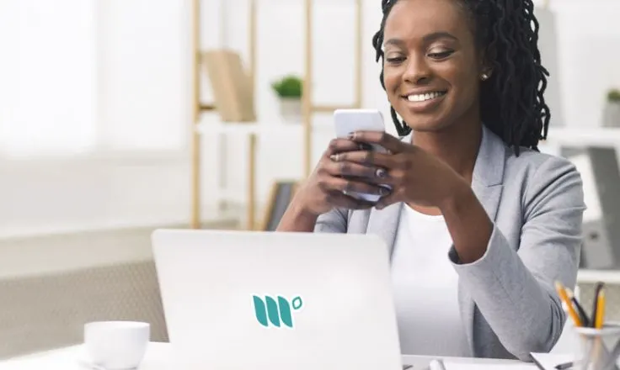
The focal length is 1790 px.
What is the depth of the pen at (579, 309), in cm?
211.1
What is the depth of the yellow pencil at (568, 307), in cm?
210.1
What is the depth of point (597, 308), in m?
2.099
